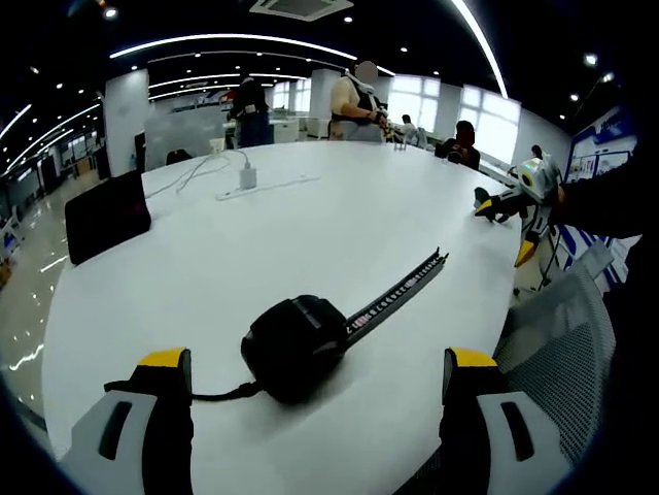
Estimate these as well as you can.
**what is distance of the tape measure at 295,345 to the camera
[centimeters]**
approx. 12.5 centimeters

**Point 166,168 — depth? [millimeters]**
approx. 715 millimeters

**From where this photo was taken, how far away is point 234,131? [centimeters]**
approx. 256.9 centimeters

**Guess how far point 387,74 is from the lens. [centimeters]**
approx. 466.6 centimeters

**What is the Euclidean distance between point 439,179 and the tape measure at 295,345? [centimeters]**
approx. 95.2 centimeters

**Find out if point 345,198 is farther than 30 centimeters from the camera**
yes

